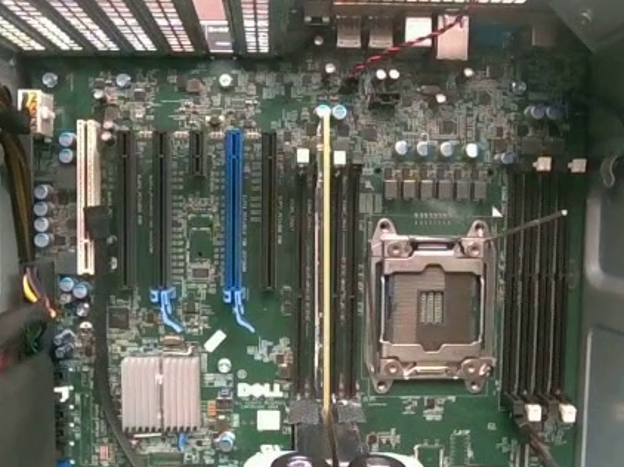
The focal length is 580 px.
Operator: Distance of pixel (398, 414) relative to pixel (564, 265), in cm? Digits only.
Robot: 13.2
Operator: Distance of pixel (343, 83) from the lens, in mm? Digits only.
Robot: 331
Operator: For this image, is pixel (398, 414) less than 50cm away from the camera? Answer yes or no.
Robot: Yes
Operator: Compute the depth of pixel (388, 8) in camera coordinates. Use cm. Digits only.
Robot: 30.5
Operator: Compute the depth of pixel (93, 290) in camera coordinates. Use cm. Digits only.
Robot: 32.2
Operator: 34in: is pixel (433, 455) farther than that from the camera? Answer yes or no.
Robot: No
